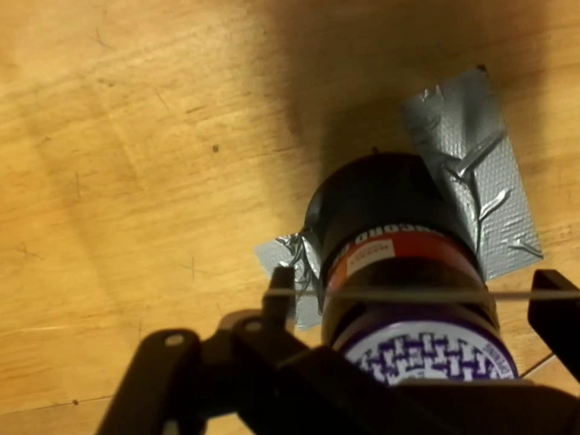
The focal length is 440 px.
The front-to-back separation from the jar at pixel (411, 257) back to the point at (148, 47) is 7 cm.
The estimated depth of the point at (165, 119) from the camera is 26 cm.
The point at (20, 144) sits 28 cm from the camera.
The point at (551, 356) sits 29 cm from the camera.
